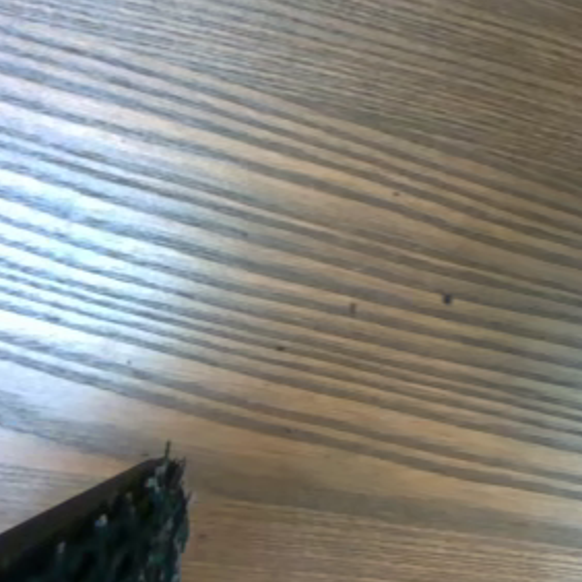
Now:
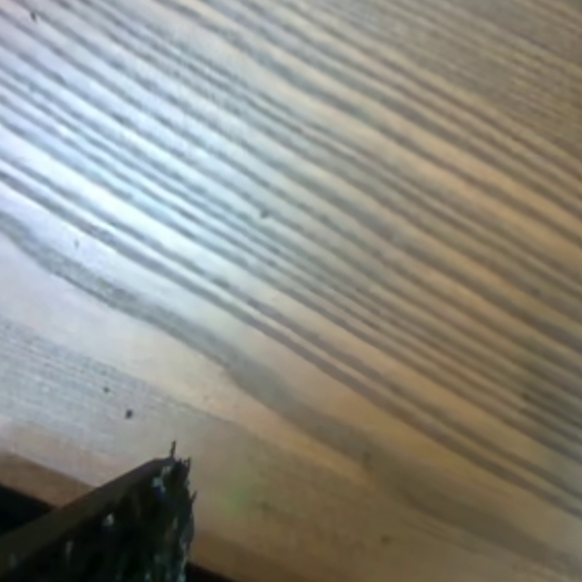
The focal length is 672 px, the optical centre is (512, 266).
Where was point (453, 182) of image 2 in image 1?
[107, 138]
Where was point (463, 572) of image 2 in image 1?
[298, 549]
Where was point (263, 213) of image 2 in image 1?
out of view
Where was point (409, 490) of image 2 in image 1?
[206, 479]
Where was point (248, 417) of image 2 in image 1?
[3, 450]
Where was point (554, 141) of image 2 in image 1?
[193, 67]
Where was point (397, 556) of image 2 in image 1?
[224, 551]
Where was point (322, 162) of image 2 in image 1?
out of view
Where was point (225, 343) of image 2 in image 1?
out of view
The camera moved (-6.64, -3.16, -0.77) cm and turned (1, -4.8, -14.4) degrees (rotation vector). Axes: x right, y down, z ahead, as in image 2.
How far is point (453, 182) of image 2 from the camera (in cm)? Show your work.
Match in image 1: (107, 138)
Lens distortion: small
Corrected for the turn = (107, 138) rotated by (-1, 4.8, 14.4) degrees = (221, 70)
Disparity in x = 221 - 453 = -232 px
Pixels from centre = 221 - 512 = -291 px
Depth = (focal length · move right - pixels from centre · move ahead) / disparity = (672 · (-6.64) - (-291) · (-0.77)) / (-232) = (-4462.08 - 224.07) / (-232) = -4686.15 / (-232) = 20.2 cm
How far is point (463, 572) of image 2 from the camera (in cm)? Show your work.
Match in image 1: (298, 549)
Lens distortion: small
Corrected for the turn = (298, 549) rotated by (-1, 4.8, 14.4) degrees = (294, 501)
Disparity in x = 294 - 463 = -169 px
Pixels from centre = 294 - 512 = -218 px
Depth = (focal length · move right - pixels from centre · move ahead) / disparity = (672 · (-6.64) - (-218) · (-0.77)) / (-169) = (-4462.08 - 167.86) / (-169) = -4629.94 / (-169) = 27.4 cm
